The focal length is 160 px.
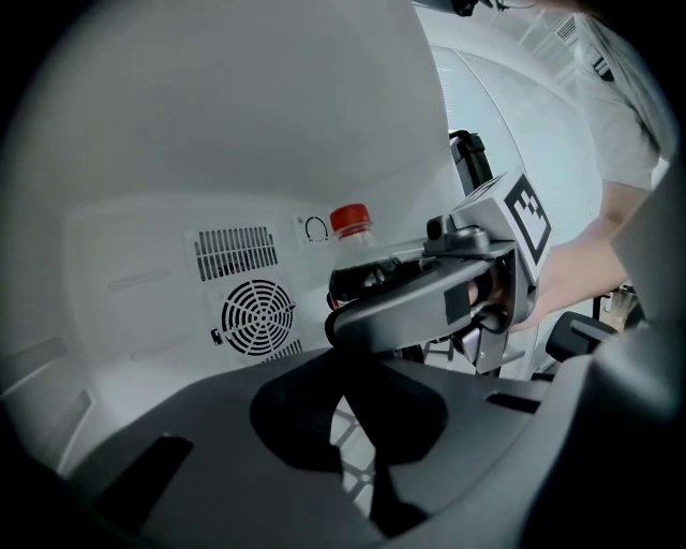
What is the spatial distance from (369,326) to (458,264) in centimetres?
6.9

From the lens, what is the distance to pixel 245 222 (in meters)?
0.16

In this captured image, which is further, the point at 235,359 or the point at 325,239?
the point at 325,239

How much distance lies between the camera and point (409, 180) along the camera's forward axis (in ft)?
0.63

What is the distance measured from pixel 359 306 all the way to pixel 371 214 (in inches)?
7.65

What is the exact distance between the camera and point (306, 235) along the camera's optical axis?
0.23 meters

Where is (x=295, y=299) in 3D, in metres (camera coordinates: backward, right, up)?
(-0.196, -0.061, -0.034)

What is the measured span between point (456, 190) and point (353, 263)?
177mm

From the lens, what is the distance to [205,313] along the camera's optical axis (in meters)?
0.12

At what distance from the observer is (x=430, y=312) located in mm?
74

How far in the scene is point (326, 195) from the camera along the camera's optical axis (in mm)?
228

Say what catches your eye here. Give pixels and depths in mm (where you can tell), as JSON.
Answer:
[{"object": "slotted vent", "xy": [235, 251], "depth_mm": 147}, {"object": "wire shelf", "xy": [347, 424]}, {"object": "round fan grille", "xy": [258, 317], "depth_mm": 153}]

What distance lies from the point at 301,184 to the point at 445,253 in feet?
0.58

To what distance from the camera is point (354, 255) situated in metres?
0.11

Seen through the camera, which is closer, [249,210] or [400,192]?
[249,210]

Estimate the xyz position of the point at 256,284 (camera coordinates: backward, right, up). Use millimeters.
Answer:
(-158, -92, -12)

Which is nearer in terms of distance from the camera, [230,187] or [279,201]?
[230,187]

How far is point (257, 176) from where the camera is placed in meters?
0.14
